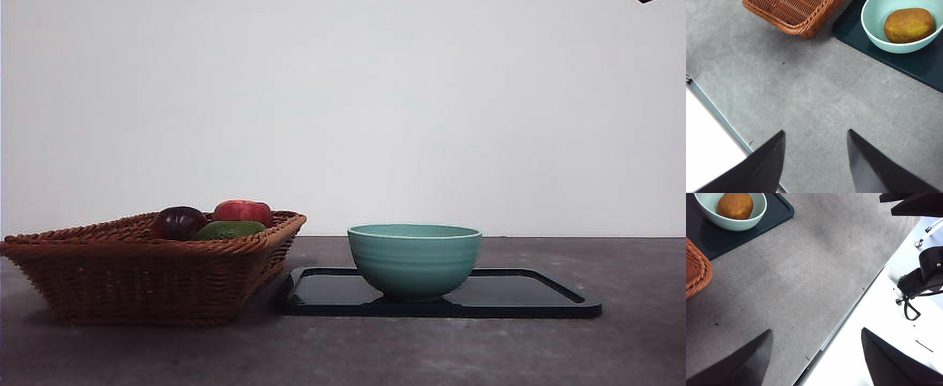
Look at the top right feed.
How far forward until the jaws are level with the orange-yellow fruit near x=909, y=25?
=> Something like 0.210 m.
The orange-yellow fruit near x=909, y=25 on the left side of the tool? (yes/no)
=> no
